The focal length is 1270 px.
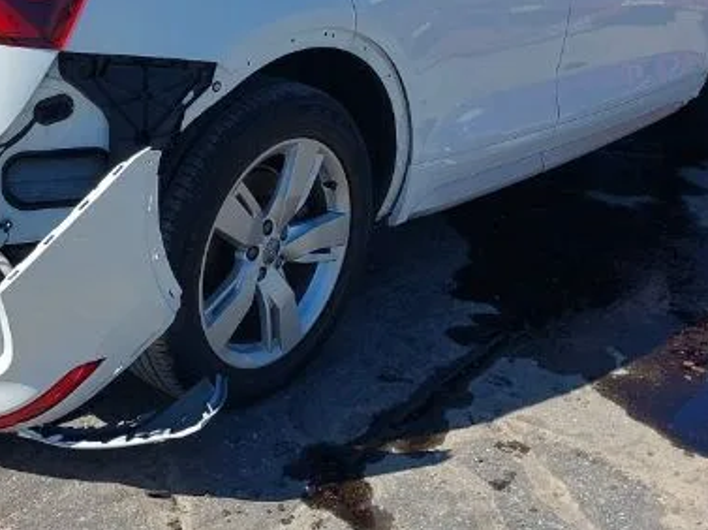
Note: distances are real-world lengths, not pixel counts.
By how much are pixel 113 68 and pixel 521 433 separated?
156 cm

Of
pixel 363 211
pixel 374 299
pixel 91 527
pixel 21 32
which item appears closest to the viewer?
pixel 21 32

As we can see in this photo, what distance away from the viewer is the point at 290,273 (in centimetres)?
359

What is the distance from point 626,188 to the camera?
18.1 ft

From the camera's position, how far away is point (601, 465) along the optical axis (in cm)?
344

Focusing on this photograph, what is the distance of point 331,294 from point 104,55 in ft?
3.97

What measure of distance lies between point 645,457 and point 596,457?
134mm

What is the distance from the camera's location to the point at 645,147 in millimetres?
6095

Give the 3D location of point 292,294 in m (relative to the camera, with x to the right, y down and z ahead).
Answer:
(-0.17, 0.08, 3.47)

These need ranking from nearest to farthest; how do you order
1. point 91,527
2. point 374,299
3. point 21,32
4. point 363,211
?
point 21,32
point 91,527
point 363,211
point 374,299

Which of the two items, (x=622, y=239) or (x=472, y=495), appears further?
(x=622, y=239)

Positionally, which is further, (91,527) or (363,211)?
(363,211)

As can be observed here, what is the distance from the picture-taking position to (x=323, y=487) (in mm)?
3189

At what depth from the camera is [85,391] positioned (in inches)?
113

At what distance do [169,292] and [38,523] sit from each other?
62 centimetres

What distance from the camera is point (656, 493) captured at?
3351 mm

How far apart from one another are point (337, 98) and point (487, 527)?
1200 mm

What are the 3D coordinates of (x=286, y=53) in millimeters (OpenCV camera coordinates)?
(-164, -517, 3080)

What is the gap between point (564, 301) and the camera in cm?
437

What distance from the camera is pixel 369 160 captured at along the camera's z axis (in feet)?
11.6

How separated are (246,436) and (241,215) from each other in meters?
0.59

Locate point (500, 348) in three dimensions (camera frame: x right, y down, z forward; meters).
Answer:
(0.44, 0.25, 4.00)
